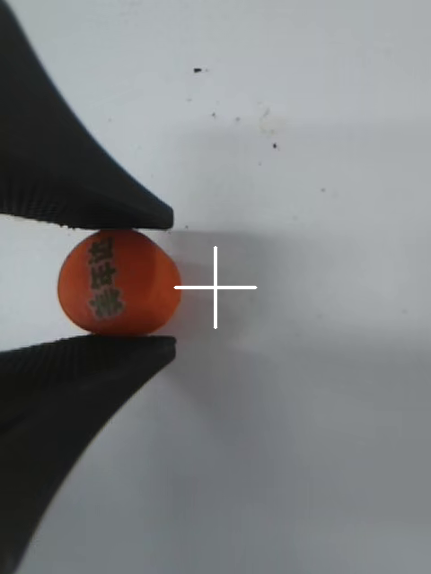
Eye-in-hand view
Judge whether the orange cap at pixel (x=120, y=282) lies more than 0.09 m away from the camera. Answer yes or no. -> Yes
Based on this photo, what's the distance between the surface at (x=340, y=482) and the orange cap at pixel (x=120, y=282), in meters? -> About 0.074 m, straight-line.
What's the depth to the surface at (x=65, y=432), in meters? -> About 0.071 m.
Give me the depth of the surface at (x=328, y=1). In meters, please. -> Looks like 0.132 m.
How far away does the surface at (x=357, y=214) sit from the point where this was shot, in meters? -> 0.119 m, roughly.
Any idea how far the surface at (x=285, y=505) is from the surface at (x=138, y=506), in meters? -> It's about 0.040 m.
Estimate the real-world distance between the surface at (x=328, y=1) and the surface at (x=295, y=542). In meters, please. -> About 0.150 m.
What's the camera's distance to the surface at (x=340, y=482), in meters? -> Approximately 0.109 m.
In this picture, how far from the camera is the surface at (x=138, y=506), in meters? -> About 0.121 m from the camera.
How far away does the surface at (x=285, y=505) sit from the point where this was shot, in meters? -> Somewhere near 0.111 m.
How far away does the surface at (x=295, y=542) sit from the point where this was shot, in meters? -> It's roughly 0.109 m from the lens.
